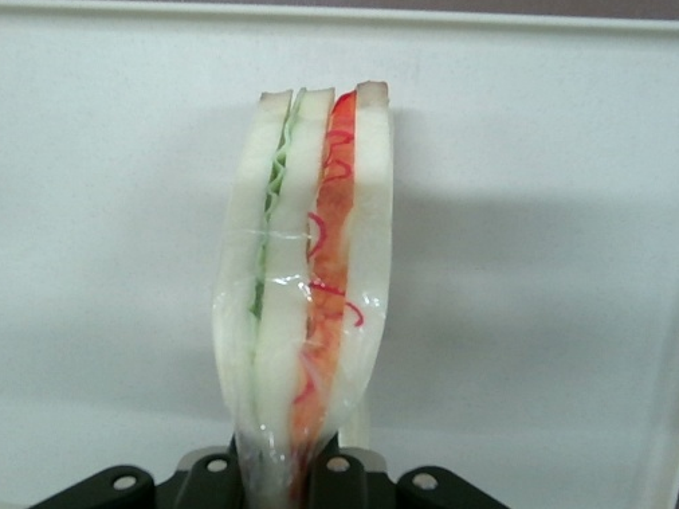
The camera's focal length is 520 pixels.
The surface at <234, 367> — depth? -> 125 millimeters
The surface at <607, 38> — depth? -> 215 millimeters
The surface at <55, 443> — depth? -> 265 millimeters
The surface at <387, 224> — depth? -> 148 millimeters
